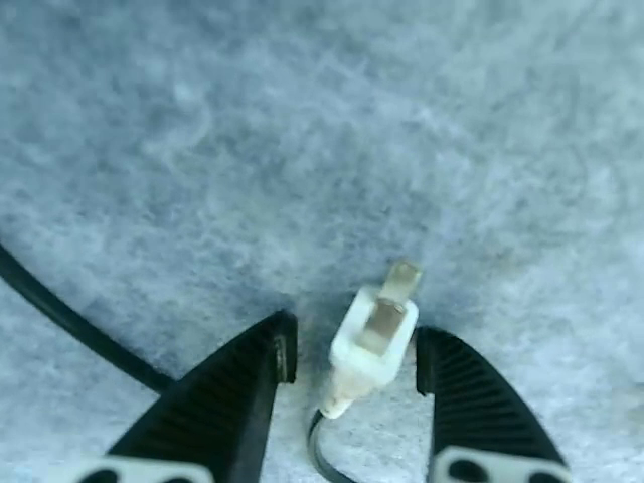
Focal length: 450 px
Input: What's the straight distance from the spot at [448, 393] over to the spot at [423, 437]? (in mm)
Output: They're about 81 mm apart.
Input: Looking at this photo, is the spot at [448, 393] farther from the camera than the spot at [4, 351]? True or false?
Output: false
Input: What's the distance between the spot at [113, 408] and the spot at [4, 351]? (in mm)
Output: Estimated: 39 mm.
Input: Depth to the spot at [152, 216], please. (in mm)
Output: Approximately 115 mm.
Input: Depth-wise, which is further back, the spot at [423, 437] or the spot at [622, 164]?
Output: The spot at [423, 437].
Input: Now determine: the spot at [290, 239] or the spot at [113, 408], which is farther from the camera?
Output: The spot at [113, 408] is farther.
Input: What's the distance between the spot at [290, 239] and the spot at [622, 164]? (in mm)
Output: Around 80 mm, point to point.
